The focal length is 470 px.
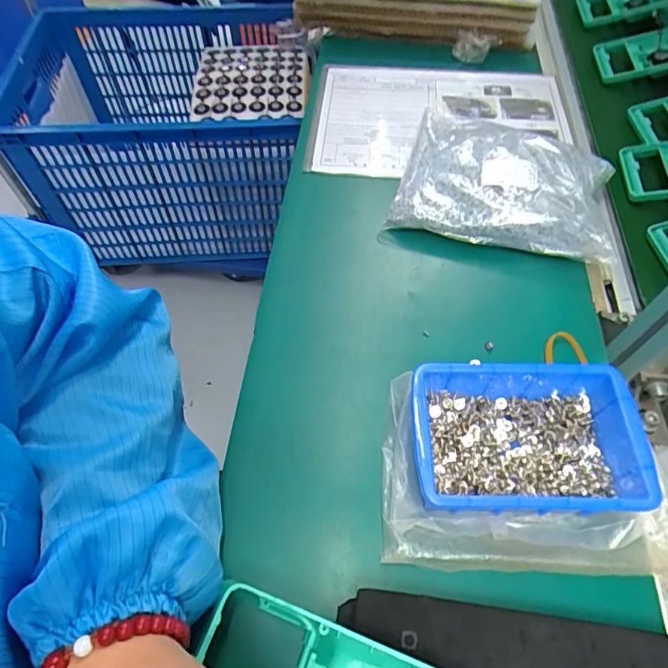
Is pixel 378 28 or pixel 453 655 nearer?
pixel 453 655

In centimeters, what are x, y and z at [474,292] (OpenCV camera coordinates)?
(12.8, -3.8, 43.1)

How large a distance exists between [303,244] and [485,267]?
0.573 ft

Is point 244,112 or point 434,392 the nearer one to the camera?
point 434,392

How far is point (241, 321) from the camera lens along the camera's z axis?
1.42 meters

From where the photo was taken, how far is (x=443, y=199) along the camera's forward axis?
0.46 meters

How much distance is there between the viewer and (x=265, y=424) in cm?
37.0

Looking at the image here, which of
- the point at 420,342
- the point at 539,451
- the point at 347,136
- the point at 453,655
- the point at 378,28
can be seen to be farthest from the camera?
the point at 378,28

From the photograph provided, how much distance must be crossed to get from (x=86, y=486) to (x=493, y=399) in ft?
0.91

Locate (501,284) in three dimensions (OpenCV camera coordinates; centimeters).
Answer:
(15.5, -4.6, 43.5)

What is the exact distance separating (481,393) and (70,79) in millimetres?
1268

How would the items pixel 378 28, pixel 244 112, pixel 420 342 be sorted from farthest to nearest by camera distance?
pixel 244 112
pixel 378 28
pixel 420 342

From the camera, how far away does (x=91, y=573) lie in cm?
20.9

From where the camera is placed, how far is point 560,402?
0.36 meters

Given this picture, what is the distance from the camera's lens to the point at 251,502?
35.3 cm

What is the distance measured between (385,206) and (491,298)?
14.5 centimetres

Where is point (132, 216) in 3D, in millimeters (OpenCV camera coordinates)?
(-449, -263, 1052)

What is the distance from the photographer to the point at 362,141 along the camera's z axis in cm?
54.9

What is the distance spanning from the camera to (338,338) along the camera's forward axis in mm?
407

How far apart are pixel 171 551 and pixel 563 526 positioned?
25.8 cm

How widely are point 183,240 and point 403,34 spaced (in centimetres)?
69.0

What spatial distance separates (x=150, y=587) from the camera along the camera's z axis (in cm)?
23.0

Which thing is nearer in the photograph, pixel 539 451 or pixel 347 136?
pixel 539 451
